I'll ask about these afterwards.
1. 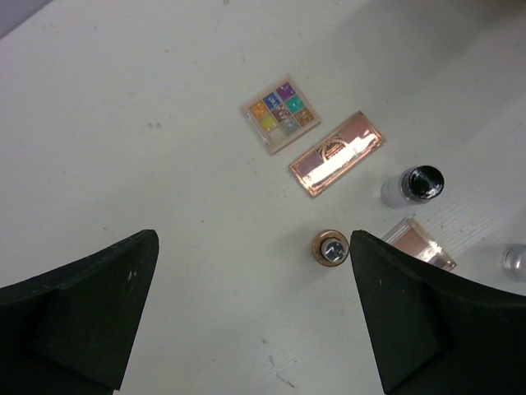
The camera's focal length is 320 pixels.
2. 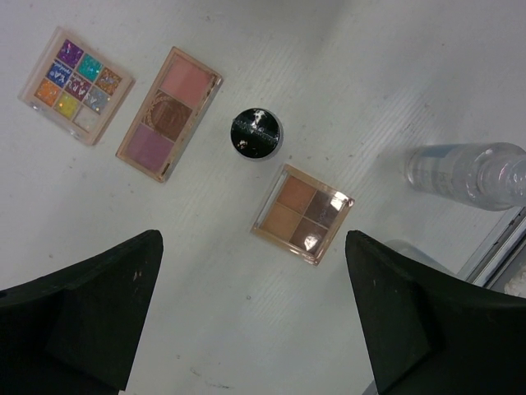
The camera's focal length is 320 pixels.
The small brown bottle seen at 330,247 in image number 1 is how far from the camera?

approximately 27.9 cm

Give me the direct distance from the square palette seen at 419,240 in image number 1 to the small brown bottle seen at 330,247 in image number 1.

approximately 12.8 cm

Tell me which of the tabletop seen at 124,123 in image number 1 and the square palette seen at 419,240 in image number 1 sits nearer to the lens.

the square palette

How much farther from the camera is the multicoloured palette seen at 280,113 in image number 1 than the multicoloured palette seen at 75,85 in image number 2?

10.5 cm

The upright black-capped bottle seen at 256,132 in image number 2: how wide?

approximately 3.1 cm

